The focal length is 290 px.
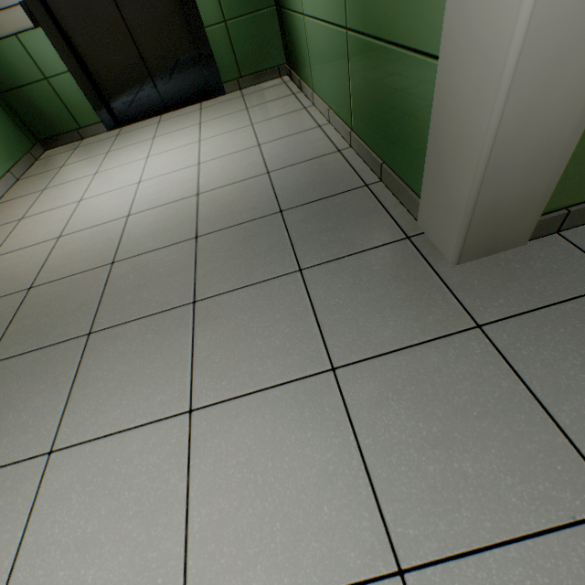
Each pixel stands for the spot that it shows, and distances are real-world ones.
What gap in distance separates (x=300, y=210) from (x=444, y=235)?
0.76 metres

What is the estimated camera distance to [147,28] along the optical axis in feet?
10.1

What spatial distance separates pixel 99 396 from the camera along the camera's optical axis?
1102 millimetres

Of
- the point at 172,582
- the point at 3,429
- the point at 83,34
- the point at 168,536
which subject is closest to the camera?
the point at 172,582

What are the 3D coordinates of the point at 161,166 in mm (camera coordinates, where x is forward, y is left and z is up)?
(2461, 1104, 1057)

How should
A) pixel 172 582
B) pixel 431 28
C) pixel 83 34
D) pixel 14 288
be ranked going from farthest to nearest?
pixel 83 34
pixel 14 288
pixel 431 28
pixel 172 582

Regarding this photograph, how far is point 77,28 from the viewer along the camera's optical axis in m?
2.98

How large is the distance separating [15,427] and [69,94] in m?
3.75

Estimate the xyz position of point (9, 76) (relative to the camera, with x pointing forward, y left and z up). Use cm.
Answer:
(305, 295, 225)

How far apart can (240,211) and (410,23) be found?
1116mm

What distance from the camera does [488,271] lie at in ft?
3.61

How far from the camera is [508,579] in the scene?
0.60 metres

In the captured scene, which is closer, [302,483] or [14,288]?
[302,483]

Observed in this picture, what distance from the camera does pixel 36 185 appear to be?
9.29ft

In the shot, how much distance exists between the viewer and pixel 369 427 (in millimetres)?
840

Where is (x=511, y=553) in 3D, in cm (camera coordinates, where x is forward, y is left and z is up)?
(62, -47, -56)

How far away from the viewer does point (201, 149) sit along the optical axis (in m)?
2.53

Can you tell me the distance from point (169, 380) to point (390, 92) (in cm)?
150

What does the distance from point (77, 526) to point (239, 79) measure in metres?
4.11

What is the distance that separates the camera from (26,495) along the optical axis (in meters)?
0.92

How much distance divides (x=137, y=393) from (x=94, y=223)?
4.99ft

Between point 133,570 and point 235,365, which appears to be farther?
point 235,365

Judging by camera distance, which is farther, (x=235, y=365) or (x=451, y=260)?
(x=451, y=260)
